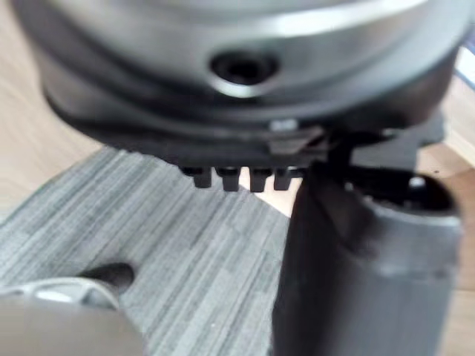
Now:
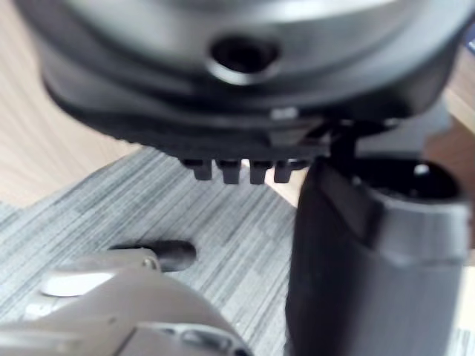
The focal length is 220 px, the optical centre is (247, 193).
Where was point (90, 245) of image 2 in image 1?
[45, 266]
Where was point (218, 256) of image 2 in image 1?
[186, 260]
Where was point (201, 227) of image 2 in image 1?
[165, 232]
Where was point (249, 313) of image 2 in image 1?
[224, 312]
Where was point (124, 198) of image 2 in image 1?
[76, 212]
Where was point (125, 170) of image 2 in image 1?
[74, 182]
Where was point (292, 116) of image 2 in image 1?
moved
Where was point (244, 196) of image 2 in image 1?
[209, 195]
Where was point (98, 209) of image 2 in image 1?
[48, 228]
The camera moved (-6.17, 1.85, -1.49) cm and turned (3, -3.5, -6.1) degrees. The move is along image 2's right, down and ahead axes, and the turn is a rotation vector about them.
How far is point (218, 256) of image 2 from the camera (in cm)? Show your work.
Same point in image 1: (186, 260)
Lens distortion: small
With the camera's turn undone = (186, 260) rotated by (-3, 3.5, 6.1) degrees = (192, 265)
Shift in x = 192 - 218 = -26 px
Pixels from centre = 192 - 247 = -55 px
Depth = (focal length * move right - pixels from centre * move ahead) / shift = (220 * (-6.17) - (-55) * (-1.49)) / (-26) = (-1357.4 - 81.95) / (-26) = -1439.35 / (-26) = 55.4 cm
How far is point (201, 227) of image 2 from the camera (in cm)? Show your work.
Same point in image 1: (165, 232)
Lens distortion: small
With the camera's turn undone = (165, 232) rotated by (-3, 3.5, 6.1) degrees = (175, 235)
Shift in x = 175 - 201 = -26 px
Pixels from centre = 175 - 247 = -72 px
Depth = (focal length * move right - pixels from centre * move ahead) / shift = (220 * (-6.17) - (-72) * (-1.49)) / (-26) = (-1357.4 - 107.28) / (-26) = -1464.68 / (-26) = 56.3 cm
